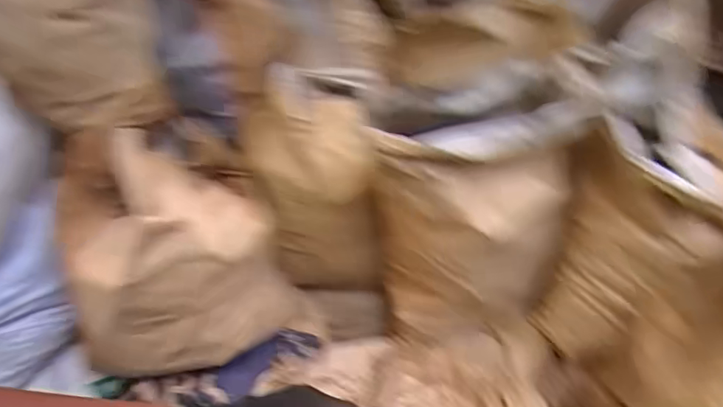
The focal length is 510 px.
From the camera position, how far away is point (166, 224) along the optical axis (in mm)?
683

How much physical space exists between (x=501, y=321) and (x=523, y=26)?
1.802ft

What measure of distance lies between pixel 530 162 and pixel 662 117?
332 mm

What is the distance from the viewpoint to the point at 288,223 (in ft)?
2.942

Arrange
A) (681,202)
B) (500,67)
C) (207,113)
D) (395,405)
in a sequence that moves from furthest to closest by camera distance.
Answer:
(207,113)
(500,67)
(681,202)
(395,405)

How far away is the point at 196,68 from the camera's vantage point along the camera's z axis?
93.9 centimetres

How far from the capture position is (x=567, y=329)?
944 millimetres

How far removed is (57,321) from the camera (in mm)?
822

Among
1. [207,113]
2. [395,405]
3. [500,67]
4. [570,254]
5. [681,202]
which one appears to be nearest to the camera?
[395,405]

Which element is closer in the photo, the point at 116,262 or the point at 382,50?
the point at 116,262

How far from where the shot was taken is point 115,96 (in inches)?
30.76

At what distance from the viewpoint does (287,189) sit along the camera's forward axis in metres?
0.862

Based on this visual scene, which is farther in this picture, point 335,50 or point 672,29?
point 335,50

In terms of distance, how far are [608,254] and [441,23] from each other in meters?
0.486

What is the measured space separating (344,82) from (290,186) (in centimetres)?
24.6

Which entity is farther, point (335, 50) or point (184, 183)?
point (335, 50)

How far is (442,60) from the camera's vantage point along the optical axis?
1.023m

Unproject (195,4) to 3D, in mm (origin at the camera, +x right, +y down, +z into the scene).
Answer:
(-312, -374, 955)

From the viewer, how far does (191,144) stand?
2.742 ft

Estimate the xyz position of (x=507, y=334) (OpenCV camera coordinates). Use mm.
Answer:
(273, 245, 954)

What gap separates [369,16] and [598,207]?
603mm

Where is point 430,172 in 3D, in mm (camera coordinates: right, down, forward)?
(92, -42, 681)

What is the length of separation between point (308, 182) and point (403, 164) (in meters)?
0.226
